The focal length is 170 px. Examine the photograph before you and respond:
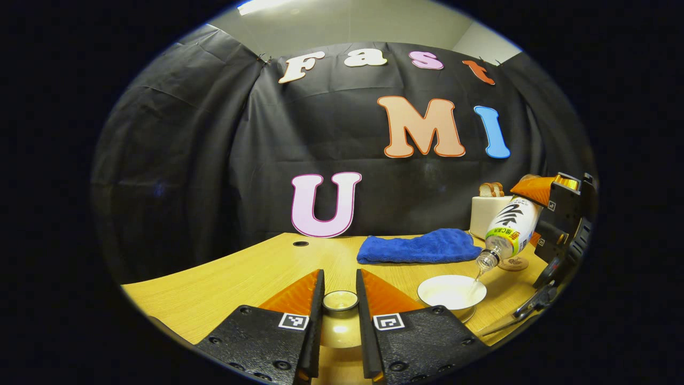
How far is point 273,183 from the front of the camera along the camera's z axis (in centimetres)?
71.5

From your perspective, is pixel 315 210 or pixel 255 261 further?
pixel 315 210

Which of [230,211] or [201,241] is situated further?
[230,211]

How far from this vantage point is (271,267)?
0.35 metres

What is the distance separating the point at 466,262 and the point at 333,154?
0.63 m

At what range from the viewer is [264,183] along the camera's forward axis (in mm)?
717

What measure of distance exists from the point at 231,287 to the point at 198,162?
59.7 centimetres

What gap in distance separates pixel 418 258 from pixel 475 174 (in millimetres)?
534

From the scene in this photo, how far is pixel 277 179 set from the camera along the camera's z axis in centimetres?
71.3

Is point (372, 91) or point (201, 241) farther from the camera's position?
point (372, 91)

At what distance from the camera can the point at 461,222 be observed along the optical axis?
1.923 ft

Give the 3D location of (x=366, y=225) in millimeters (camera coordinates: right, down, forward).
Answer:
(102, 142, 673)

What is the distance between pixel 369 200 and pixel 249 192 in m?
0.53

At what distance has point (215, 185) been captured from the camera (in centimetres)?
59.8

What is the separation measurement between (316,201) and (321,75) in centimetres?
74.1

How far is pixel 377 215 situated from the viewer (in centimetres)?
66.5

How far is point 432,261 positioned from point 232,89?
3.797ft

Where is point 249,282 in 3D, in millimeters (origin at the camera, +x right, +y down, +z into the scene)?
(-178, 194, 258)

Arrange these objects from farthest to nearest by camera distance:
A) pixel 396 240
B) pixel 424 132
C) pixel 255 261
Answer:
pixel 424 132 > pixel 396 240 > pixel 255 261

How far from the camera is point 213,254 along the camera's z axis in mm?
556

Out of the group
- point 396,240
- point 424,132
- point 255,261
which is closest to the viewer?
point 255,261

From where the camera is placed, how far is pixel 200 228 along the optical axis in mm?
517

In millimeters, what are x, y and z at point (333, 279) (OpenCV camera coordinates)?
(-15, 193, 306)
